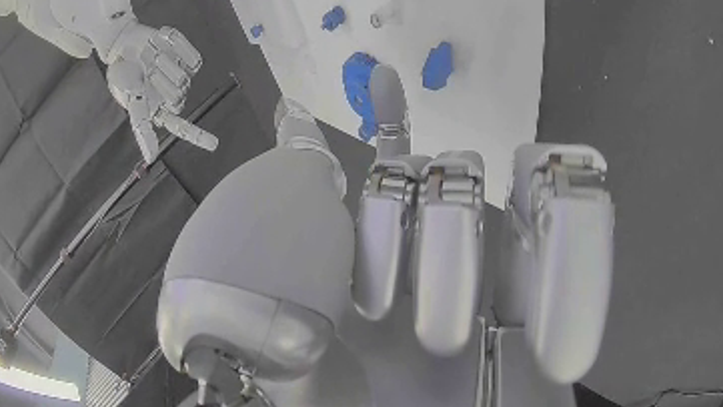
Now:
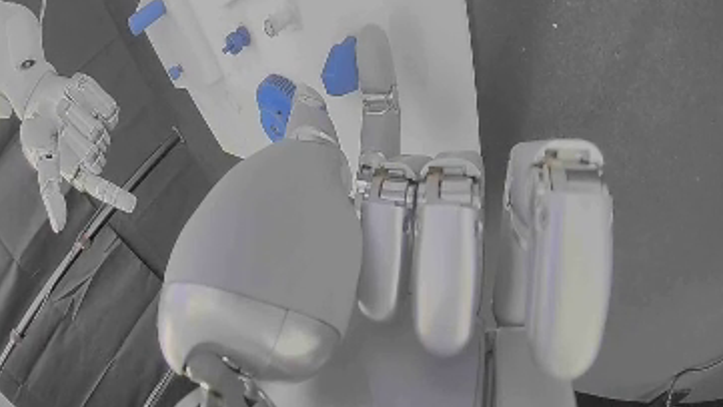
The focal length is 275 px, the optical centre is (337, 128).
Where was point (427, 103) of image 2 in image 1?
[500, 107]
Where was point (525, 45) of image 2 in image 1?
[582, 84]
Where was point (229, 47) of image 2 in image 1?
[326, 24]
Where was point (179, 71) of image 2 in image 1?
[260, 30]
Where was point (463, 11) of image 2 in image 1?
[541, 49]
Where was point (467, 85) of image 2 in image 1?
[534, 102]
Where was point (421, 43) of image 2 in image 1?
[504, 63]
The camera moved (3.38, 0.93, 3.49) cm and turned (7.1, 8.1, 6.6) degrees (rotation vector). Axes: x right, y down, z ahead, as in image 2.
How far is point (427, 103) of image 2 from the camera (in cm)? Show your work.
In image 1: (500, 107)
Lens distortion: too large to triangulate
Depth by eye ≈ 13.4 cm
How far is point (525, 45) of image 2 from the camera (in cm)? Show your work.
In image 1: (582, 84)
Lens distortion: too large to triangulate
Depth by eye ≈ 9.3 cm
